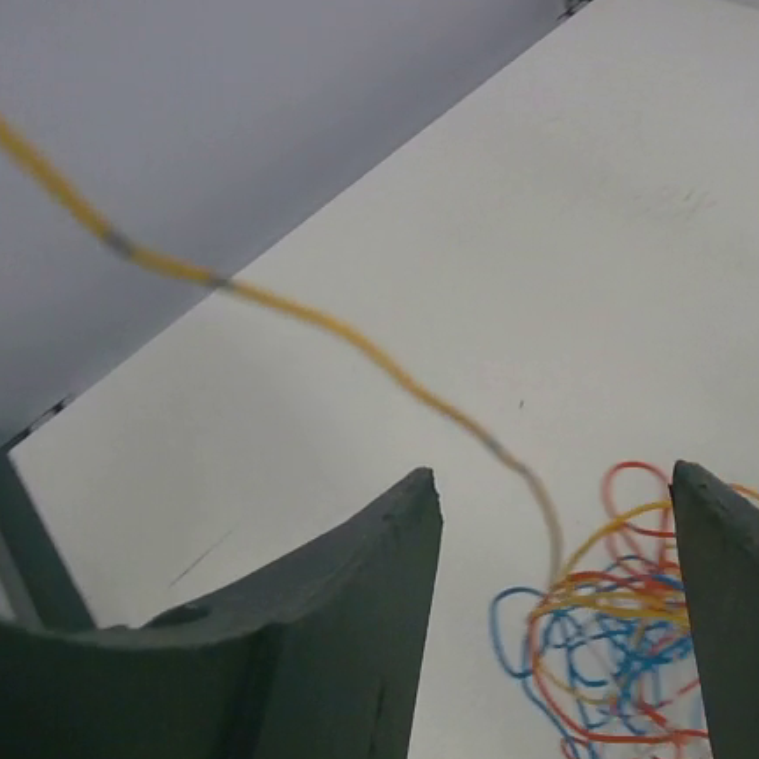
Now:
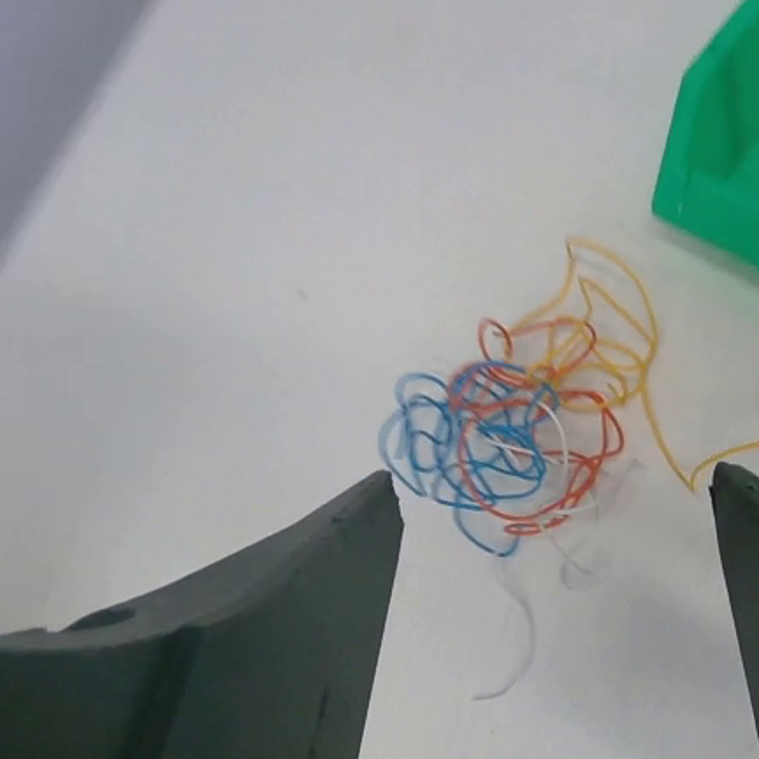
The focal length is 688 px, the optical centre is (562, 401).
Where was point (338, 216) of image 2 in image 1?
[578, 345]
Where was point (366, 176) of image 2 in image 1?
[617, 318]
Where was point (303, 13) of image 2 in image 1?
[601, 149]
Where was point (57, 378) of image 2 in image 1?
[265, 382]
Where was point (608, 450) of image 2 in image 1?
out of view
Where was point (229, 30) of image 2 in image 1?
[528, 139]
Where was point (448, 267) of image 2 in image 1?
[672, 438]
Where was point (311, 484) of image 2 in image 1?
[471, 593]
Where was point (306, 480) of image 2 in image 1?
[467, 587]
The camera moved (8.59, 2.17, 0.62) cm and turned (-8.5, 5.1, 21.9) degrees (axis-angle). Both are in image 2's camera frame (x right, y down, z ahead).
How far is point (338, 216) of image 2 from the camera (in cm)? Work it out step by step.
In image 1: (578, 345)
Lens distortion: small
Corrected for the turn = (578, 345) rotated by (8.5, -5.1, -21.9) degrees = (475, 252)
Shift in x = 475 - 338 = 137 px
Pixels from centre = 475 - 562 = -87 px
Depth = (focal length × move right - pixels from centre × move ahead) / shift = (688 × 8.59 - (-87) × 0.62) / 137 = (5909.92 - (-53.94)) / 137 = 5963.86 / 137 = 43.5 cm
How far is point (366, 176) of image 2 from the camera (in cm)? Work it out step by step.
In image 1: (617, 318)
Lens distortion: small
Corrected for the turn = (617, 318) rotated by (8.5, -5.1, -21.9) degrees = (502, 211)
Shift in x = 502 - 366 = 136 px
Pixels from centre = 502 - 562 = -60 px
Depth = (focal length × move right - pixels from centre × move ahead) / shift = (688 × 8.59 - (-60) × 0.62) / 136 = (5909.92 - (-37.2)) / 136 = 5947.12 / 136 = 43.7 cm
